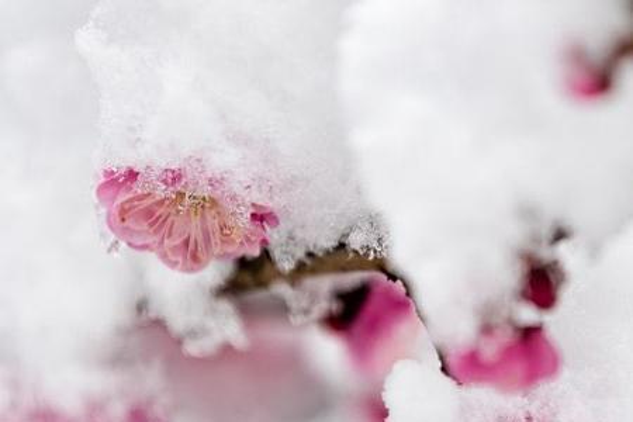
Could you figure out which of the point at <609, 163> and the point at <34, 131> is farther away?
=> The point at <34, 131>.
What's the distance from my viewpoint to the brown branch near <303, 270>?
=> Approx. 23.7 centimeters.
When you look at this picture and think about how far things are from the camera, which would you say is nearer, the point at <365, 101> or the point at <235, 35>?
=> The point at <365, 101>.
Find the distance between the point at <34, 131> and the brown branch near <303, 270>.
=> Approx. 5.1 centimeters.
